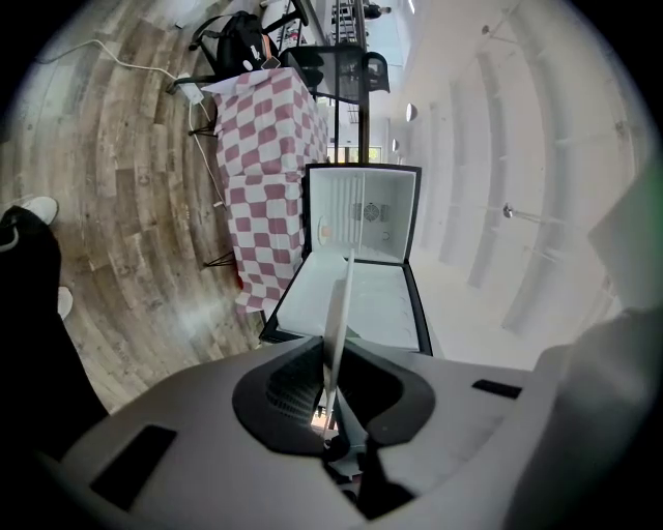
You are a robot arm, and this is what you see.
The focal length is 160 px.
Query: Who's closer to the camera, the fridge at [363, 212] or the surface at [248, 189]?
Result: The surface at [248, 189]
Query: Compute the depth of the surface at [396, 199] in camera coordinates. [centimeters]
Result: About 72.5 cm
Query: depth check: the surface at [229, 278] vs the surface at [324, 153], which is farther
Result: The surface at [229, 278]
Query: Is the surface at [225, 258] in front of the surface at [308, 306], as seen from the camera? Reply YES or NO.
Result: NO
